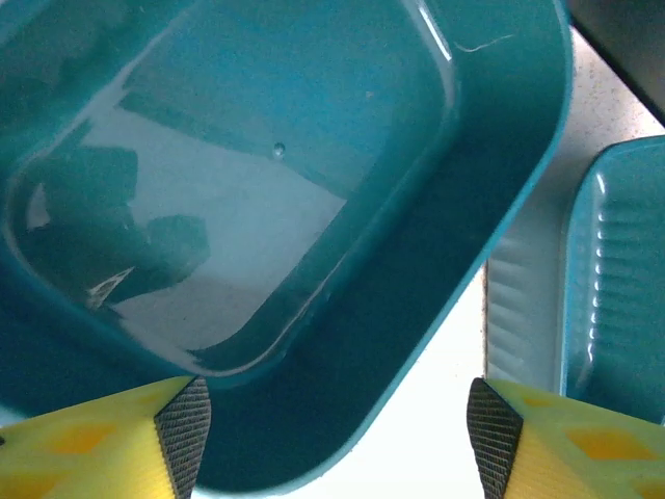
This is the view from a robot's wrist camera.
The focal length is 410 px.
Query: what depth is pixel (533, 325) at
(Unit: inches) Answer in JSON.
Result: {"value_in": 9.7}
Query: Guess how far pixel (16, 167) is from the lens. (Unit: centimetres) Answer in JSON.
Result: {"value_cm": 13.8}
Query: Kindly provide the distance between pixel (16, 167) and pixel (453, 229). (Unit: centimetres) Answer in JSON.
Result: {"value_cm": 17.7}
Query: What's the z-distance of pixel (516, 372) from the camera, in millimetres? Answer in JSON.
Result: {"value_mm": 270}
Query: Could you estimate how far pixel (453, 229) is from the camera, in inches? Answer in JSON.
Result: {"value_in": 7.6}
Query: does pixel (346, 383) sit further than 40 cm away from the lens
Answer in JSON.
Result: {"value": false}
